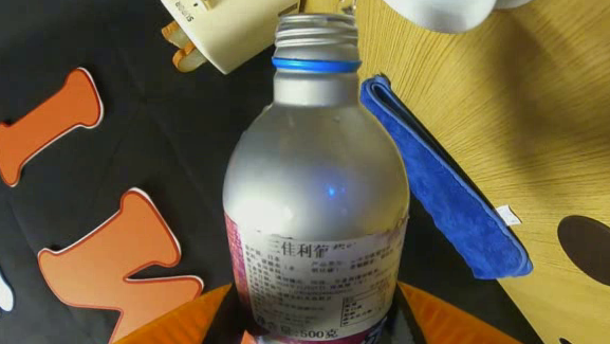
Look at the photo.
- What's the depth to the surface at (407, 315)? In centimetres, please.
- I'd estimate 11.2 centimetres.
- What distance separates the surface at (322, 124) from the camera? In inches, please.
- Roughly 3.7 inches.
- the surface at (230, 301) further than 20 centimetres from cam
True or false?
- False
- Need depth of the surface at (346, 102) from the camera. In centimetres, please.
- About 9.7 centimetres from the camera.
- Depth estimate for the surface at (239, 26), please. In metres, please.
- I'd estimate 0.361 metres.
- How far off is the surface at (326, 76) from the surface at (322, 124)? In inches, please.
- That's roughly 0.6 inches.
